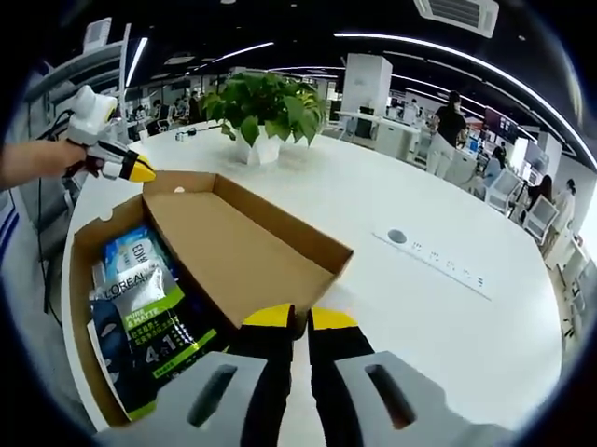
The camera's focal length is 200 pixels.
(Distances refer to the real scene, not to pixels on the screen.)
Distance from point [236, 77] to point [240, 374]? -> 55.4 centimetres.
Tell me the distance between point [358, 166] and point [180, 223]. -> 58.4 centimetres.
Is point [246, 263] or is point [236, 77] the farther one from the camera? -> Point [236, 77].
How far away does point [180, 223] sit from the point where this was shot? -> 22.1 centimetres.
